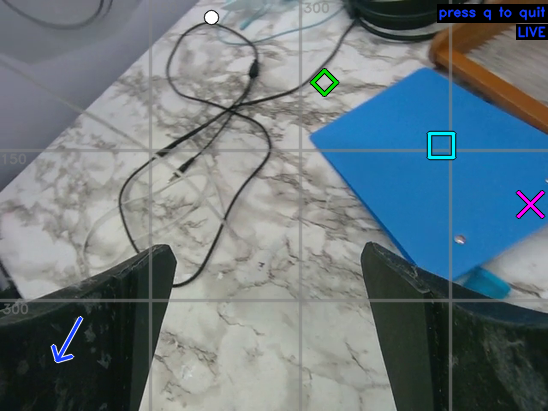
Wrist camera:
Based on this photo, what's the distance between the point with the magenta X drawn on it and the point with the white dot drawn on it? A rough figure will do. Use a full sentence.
The point with the magenta X drawn on it and the point with the white dot drawn on it sit about 0.63 metres from each other.

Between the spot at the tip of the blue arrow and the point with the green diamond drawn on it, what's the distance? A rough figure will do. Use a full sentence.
The point with the green diamond drawn on it lies at a distance from the spot at the tip of the blue arrow of about 0.44 metres.

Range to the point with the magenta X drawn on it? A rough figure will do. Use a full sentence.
The range from the camera to the point with the magenta X drawn on it is 0.26 metres.

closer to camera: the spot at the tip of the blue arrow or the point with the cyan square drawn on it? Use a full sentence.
Looking at the spot at the tip of the blue arrow and the point with the cyan square drawn on it, the camera sits closer to the spot at the tip of the blue arrow.

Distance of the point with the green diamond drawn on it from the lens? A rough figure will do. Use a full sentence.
The distance from the camera to the point with the green diamond drawn on it is 0.45 metres.

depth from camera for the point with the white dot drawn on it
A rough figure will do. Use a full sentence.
Seen from the camera, the point with the white dot drawn on it lies at a depth of 0.66 metres.

